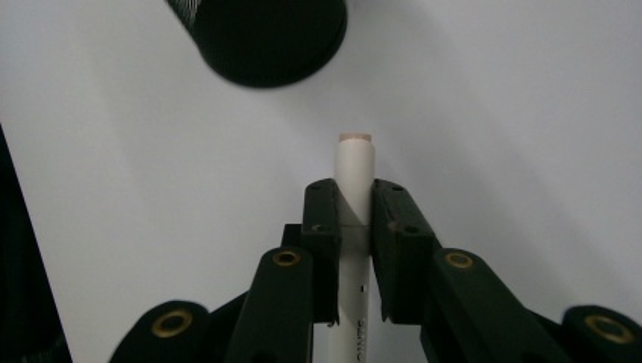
Please tell me whether the spot at (73, 161) or the white marker at pixel (353, 171) is farther from the camera.
=> spot at (73, 161)
how far is the white marker at pixel (353, 171) from the spot at (85, 276) in real life
(in inches)
=> 6
For this image, determine the depth of the spot at (106, 218). (in inches)
=> 6
For this image, determine the depth of the spot at (517, 88). (in inches)
=> 6
What's the as-the-crow-flies distance from the spot at (517, 88) to the spot at (344, 47) in inches?
=> 3
What distance separates the spot at (85, 276) from the camera in inches?
=> 6
What's the camera depth reading for the spot at (291, 130) in inches?
=> 6
Checking: how far is the spot at (617, 83) from my camera right now in inches?
=> 6
